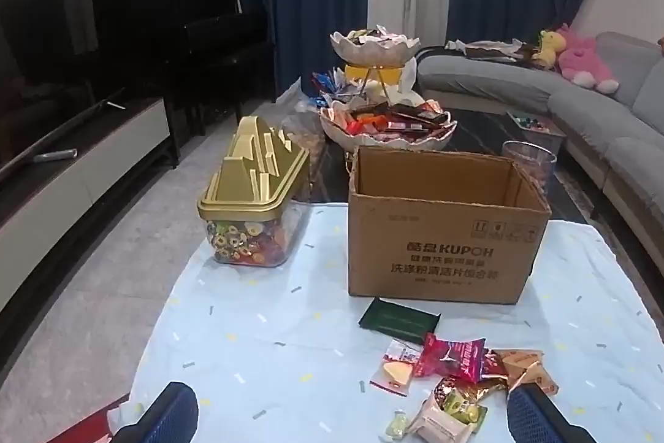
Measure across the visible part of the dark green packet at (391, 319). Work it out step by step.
Real span ≈ 8.7 cm
Edges: (364, 312), (433, 331)
Apparent span = √((433 - 364)² + (331 - 312)²) = 72 px
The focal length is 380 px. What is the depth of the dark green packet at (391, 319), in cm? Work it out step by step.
Depth = focal length × real span / apparent span = 380 × 8.7 / 72 = 45.9 cm
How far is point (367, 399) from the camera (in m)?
0.384
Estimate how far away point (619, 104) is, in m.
1.670
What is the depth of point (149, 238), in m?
1.304
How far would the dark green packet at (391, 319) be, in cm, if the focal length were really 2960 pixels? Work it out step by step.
Depth = focal length × real span / apparent span = 2960 × 8.7 / 72 = 357.7 cm
